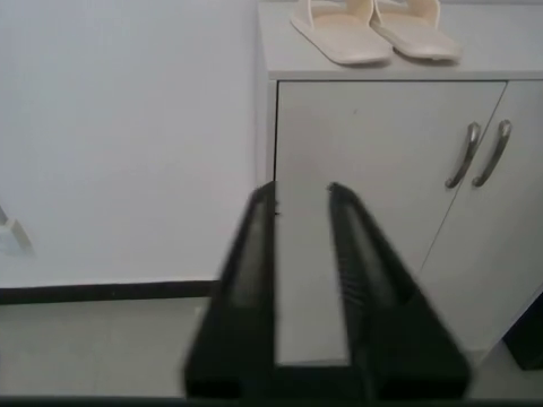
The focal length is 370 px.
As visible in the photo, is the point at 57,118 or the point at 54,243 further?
the point at 54,243

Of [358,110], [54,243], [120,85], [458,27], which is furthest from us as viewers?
[54,243]

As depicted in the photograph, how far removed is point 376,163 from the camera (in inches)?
15.62

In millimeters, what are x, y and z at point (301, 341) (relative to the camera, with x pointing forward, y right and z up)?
(649, 53, -246)

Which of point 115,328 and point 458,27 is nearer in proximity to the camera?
point 458,27

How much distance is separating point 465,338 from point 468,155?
1.475 feet

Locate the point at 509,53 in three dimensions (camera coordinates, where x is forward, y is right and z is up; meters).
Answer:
(0.386, 0.251, 0.158)

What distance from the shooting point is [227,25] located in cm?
53.7

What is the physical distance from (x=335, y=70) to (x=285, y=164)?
10.5cm

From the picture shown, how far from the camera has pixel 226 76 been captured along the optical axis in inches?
22.76

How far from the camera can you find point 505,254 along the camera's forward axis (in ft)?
1.718

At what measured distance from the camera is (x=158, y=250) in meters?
0.805

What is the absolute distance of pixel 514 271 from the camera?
1.810ft

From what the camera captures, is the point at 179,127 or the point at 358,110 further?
the point at 179,127

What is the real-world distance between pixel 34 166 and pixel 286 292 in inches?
19.47

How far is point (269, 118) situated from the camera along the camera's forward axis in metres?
0.346

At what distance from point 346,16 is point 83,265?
28.87 inches

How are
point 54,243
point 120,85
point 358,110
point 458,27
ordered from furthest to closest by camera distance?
point 54,243 → point 120,85 → point 458,27 → point 358,110

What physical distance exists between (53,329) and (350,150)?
81.5cm

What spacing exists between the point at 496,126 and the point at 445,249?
0.621 ft

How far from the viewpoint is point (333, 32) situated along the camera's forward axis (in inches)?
14.36

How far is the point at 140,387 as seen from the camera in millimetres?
769

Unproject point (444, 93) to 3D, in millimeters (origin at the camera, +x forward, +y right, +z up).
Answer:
(352, 165, 106)
